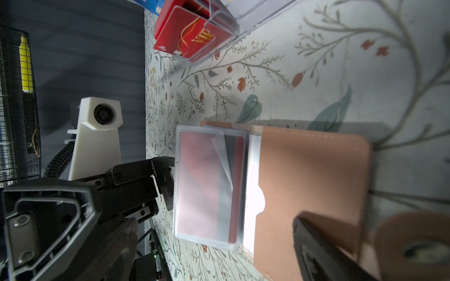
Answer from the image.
Which way should you move, and how far in each direction, so you point directly at the red VIP card seen at (x=204, y=14)?
=> left 0.8 cm, then up 11.3 cm
how far forward along the approach axis is the red VIP card seen at (x=204, y=14) relative to the finger tips
=> 9.5 cm
